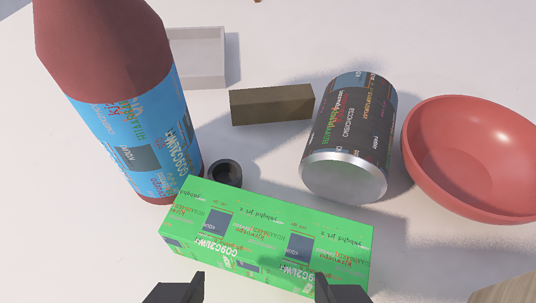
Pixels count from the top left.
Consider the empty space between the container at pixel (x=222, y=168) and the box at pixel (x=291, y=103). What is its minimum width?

5.6 centimetres

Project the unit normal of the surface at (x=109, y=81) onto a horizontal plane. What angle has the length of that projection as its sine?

90°

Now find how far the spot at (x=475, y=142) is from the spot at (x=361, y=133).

16.5 centimetres

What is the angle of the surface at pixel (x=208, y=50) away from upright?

90°

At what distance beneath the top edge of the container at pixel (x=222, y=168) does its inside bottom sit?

1.5 centimetres

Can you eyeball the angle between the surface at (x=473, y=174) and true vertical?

90°

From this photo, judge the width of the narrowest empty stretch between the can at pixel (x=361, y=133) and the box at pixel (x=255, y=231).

3.4 centimetres

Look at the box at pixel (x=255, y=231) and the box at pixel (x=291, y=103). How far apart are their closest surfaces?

9.6 centimetres

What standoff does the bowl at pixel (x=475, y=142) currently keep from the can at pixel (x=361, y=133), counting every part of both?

0.7 centimetres

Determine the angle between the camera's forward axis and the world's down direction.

36°

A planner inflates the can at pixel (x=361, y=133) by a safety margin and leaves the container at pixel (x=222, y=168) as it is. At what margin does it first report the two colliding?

5.2 centimetres

